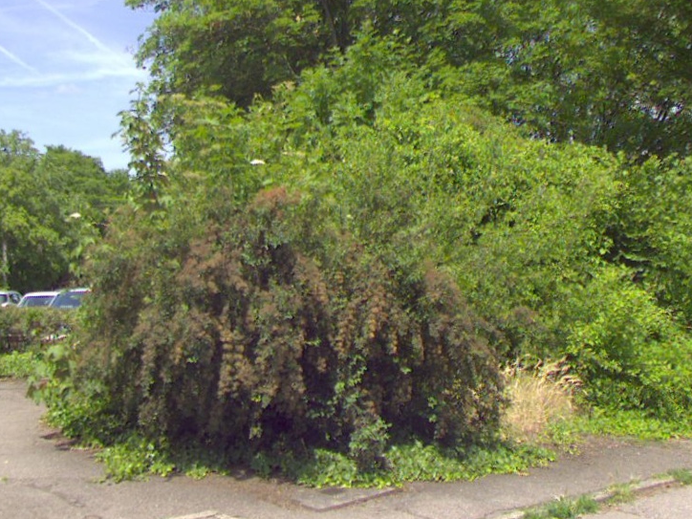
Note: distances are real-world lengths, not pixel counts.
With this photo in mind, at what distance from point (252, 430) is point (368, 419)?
3.59 feet

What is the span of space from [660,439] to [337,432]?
3.01 metres

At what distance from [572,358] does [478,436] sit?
325 cm

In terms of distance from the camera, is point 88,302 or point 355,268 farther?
point 88,302

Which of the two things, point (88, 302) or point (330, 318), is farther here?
point (88, 302)

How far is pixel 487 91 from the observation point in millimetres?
19970

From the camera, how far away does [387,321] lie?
659 centimetres

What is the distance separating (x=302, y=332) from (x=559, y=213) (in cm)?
408

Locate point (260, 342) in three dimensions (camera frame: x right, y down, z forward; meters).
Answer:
(-0.56, 0.51, 6.06)

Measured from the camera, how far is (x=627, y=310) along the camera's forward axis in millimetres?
9499

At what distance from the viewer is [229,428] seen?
6.40 metres

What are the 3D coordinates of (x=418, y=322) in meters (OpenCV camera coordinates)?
(0.48, 0.43, 6.73)

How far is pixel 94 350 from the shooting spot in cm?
675

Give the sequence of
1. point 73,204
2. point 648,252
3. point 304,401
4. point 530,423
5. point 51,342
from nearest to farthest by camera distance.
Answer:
point 304,401 → point 51,342 → point 530,423 → point 73,204 → point 648,252

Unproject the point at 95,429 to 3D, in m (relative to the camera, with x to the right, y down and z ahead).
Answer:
(-1.96, 1.28, 7.19)

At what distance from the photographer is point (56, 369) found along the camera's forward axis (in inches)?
269

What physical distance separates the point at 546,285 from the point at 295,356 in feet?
13.8

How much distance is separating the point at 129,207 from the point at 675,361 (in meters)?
5.69

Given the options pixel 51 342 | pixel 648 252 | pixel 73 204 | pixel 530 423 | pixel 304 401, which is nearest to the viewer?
pixel 304 401

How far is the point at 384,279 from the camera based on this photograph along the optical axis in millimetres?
6509

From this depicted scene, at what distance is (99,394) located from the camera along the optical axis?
6.98 metres

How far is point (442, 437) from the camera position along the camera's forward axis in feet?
23.7

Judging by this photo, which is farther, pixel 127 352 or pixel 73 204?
pixel 73 204
